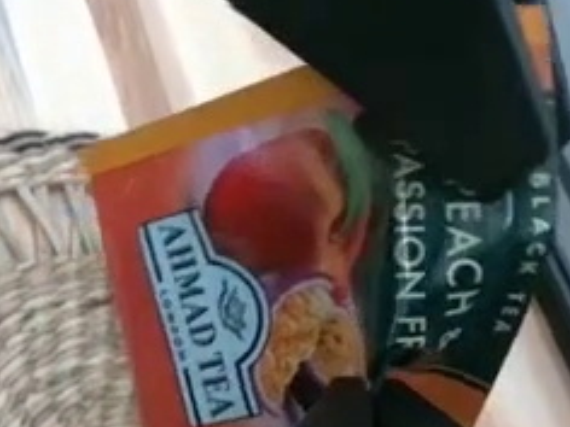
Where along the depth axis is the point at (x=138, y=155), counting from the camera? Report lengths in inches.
4.4
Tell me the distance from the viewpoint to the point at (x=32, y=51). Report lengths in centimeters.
38.9
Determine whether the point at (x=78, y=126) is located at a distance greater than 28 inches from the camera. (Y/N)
N.
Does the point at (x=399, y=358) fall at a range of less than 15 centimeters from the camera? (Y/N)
Y.
